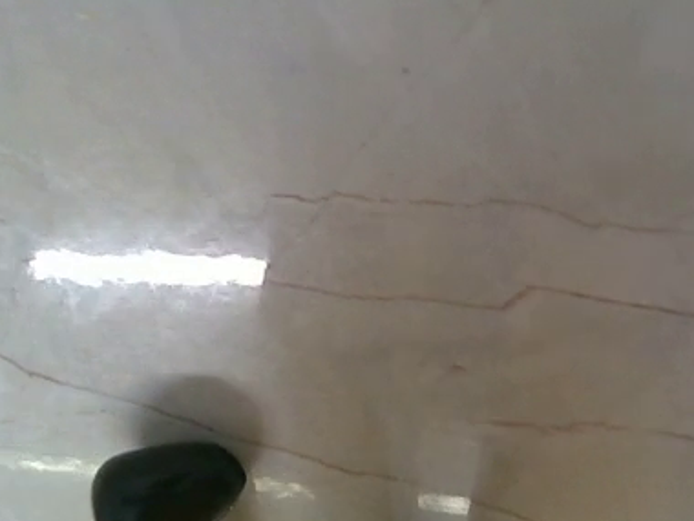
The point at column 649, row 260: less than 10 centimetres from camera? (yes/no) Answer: Yes.
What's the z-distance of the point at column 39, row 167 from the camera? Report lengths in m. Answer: 0.072 metres.
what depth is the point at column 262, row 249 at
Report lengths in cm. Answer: 7.2 centimetres.
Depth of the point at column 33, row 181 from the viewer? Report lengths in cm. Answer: 7.3 centimetres.
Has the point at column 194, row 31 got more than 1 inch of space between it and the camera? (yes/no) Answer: Yes.
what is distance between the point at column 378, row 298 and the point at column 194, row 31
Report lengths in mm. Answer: 29 millimetres.
